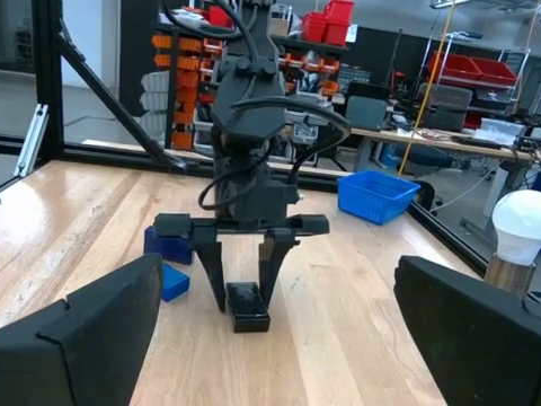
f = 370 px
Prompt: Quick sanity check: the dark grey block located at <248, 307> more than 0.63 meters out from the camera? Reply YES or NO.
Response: NO

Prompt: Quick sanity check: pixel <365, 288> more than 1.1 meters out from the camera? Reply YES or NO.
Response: NO

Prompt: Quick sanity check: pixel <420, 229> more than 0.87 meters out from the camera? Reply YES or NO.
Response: NO

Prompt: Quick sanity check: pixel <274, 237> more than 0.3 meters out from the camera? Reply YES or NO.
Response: YES

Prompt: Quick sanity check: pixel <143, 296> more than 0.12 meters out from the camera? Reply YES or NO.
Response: NO

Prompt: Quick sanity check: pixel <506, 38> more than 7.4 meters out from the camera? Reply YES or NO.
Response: NO

